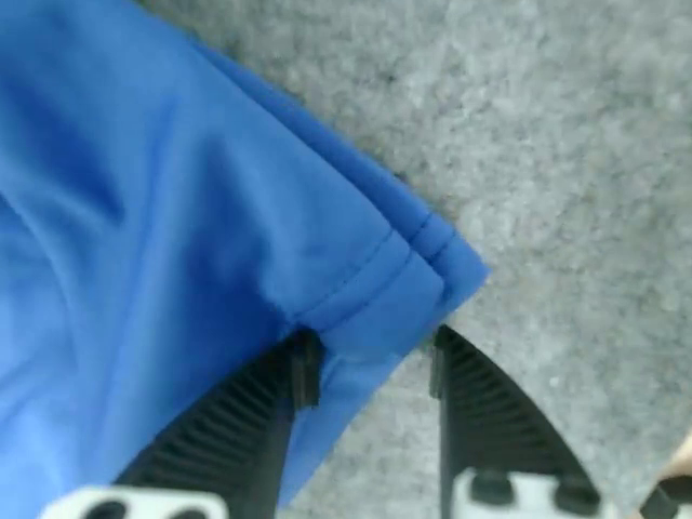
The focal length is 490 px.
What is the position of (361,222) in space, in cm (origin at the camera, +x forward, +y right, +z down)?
(10.3, 0.4, -0.8)

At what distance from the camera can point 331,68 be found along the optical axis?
0.099 meters

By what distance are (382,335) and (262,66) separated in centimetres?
6.4

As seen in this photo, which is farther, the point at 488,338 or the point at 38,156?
the point at 488,338

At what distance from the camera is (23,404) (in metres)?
0.126

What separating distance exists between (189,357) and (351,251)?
0.047 m

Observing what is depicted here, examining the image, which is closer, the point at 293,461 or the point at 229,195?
the point at 229,195

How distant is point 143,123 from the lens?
9.9 centimetres

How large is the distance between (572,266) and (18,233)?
0.127 m

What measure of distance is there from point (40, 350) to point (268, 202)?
0.231 ft

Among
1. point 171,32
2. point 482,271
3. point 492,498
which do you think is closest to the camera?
point 492,498

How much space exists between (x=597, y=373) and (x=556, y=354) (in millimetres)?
13

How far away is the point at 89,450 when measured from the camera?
0.126 metres

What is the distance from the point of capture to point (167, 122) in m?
0.097

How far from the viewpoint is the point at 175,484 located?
0.262 ft

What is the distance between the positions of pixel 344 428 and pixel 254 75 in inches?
3.55

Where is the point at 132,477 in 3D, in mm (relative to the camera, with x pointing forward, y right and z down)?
(80, -35, 35)

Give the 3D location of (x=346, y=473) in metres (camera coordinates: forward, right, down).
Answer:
(0.142, 0.001, 0.062)

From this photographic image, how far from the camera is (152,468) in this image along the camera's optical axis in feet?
0.271

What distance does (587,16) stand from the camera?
0.313 feet

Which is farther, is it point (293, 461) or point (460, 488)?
point (293, 461)

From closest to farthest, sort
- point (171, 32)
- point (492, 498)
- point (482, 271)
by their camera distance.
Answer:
point (492, 498) < point (171, 32) < point (482, 271)

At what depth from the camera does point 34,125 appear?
0.098m
